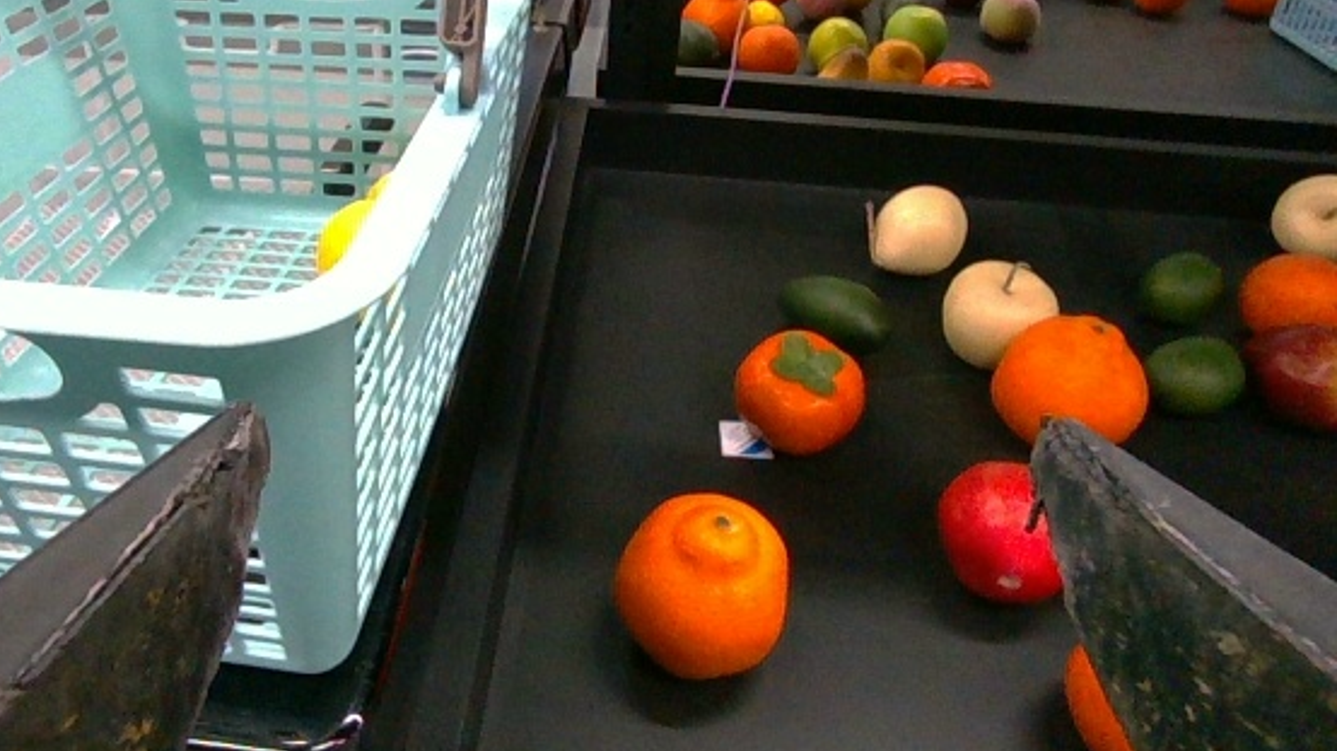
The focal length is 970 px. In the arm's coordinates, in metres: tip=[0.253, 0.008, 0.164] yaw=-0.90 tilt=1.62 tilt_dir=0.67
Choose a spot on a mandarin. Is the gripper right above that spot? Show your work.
Mandarin: at (703, 583)
Spot straight below the gripper: below the picture
Error right in the picture: about 0.072 m
Error up in the picture: about 0.269 m
Picture right, in the arm's axes = (cos(yaw), sin(yaw)) = (cos(-0.90), sin(-0.90)) = (0.622, -0.783)
Picture up, in the arm's axes = (-sin(yaw), cos(yaw)) = (0.783, 0.622)
Move = error right * picture right + error up * picture up = 0.072 * (0.622, -0.783) + 0.269 * (0.783, 0.622) = (0.255, 0.111) m
Goal = tip + move = (0.253, 0.008) + (0.255, 0.111) = (0.508, 0.119) m
Distance to move = sqrt(0.255^2 + 0.111^2) = 0.278 m
Lined up (within 0.02 m)? 0.278 >= 0.02, so no
